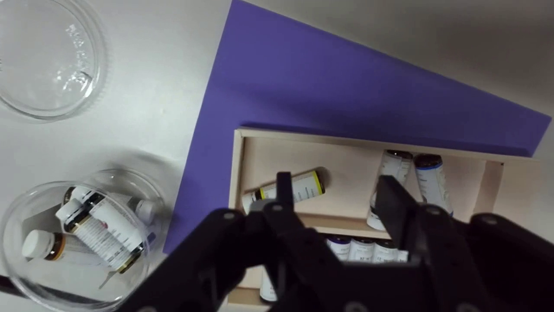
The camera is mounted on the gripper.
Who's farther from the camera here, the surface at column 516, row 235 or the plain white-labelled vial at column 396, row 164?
I think the plain white-labelled vial at column 396, row 164.
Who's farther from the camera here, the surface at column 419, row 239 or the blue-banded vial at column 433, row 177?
I think the blue-banded vial at column 433, row 177.
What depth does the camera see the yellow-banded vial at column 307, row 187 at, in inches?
Somewhere near 11.8 in.
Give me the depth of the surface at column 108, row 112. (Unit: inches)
Looks like 11.8 in.
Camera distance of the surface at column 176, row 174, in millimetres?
I'd say 315 mm.
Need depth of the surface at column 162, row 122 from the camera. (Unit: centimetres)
I'd estimate 30.4 cm.
